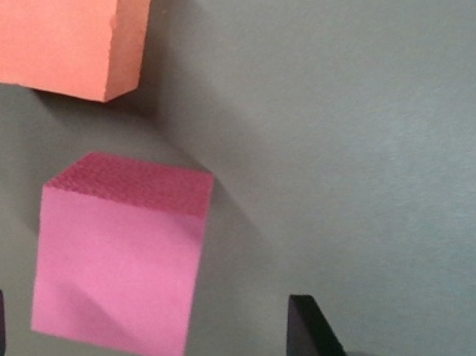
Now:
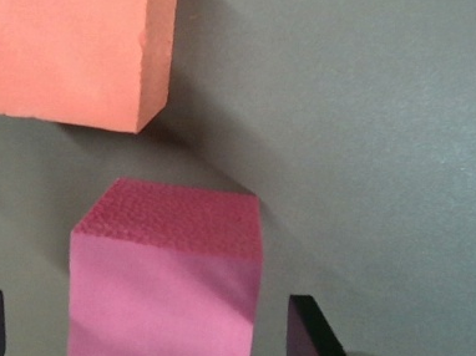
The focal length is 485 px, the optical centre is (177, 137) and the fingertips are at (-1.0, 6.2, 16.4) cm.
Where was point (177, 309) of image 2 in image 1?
[131, 257]
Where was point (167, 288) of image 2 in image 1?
[123, 238]
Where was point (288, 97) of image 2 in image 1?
[244, 87]
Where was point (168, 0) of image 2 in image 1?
out of view
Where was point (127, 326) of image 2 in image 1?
[87, 271]
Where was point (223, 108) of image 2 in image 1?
[187, 94]
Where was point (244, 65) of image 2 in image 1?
[207, 56]
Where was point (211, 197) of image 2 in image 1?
[171, 171]
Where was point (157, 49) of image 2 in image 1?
[128, 34]
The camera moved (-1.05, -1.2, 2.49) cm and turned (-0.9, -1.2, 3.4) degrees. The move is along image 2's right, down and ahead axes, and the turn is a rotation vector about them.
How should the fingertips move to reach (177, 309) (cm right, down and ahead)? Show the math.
Same point in image 1: (131, 257)
Lens distortion: small
Corrected for the turn = (131, 257) rotated by (0.9, 1.2, -3.4) degrees = (148, 251)
Shift in y = 251 − 309 = -58 px
Pixels from centre = 251 − 137 = 114 px
Depth = (focal length × move down − pixels from centre × move ahead) ÷ shift = (485 × (-1.2) − 114 × 2.49) ÷ (-58) = (-582 − 283.86) ÷ (-58) = -865.86 ÷ (-58) = 14.9 cm
Right of the camera = (x − centre x) × depth ÷ focal length = (177 − 177) × 14.9 ÷ 485 = 0.0 cm
Down from the camera = (y − centre y) × depth ÷ focal length = (309 − 137) × 14.9 ÷ 485 = 5.3 cm
Offset = (right, down, depth) − fingertips = (0.0, 5.3, 14.9) − (-1.0, 6.2, 16.4) = (1.0, -0.9, -1.5) cm
If I closed now, would that point be between the fingertips? maybe
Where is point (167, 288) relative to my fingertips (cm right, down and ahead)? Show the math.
Same point in image 1: (123, 238)
Lens distortion: small
Corrected for the turn = (123, 238) rotated by (0.9, 1.2, -3.4) degrees = (139, 233)
Shift in y = 233 − 288 = -55 px
Pixels from centre = 233 − 137 = 96 px
Depth = (focal length × move down − pixels from centre × move ahead) ÷ shift = (485 × (-1.2) − 96 × 2.49) ÷ (-55) = (-582 − 239.04) ÷ (-55) = -821.04 ÷ (-55) = 14.9 cm
Right of the camera = (x − centre x) × depth ÷ focal length = (167 − 177) × 14.9 ÷ 485 = -0.3 cm
Down from the camera = (y − centre y) × depth ÷ focal length = (288 − 137) × 14.9 ÷ 485 = 4.6 cm
Offset = (right, down, depth) − fingertips = (-0.3, 4.6, 14.9) − (-1.0, 6.2, 16.4) = (0.7, -1.6, -1.5) cm
If I closed now, would that point be between the fingertips? maybe
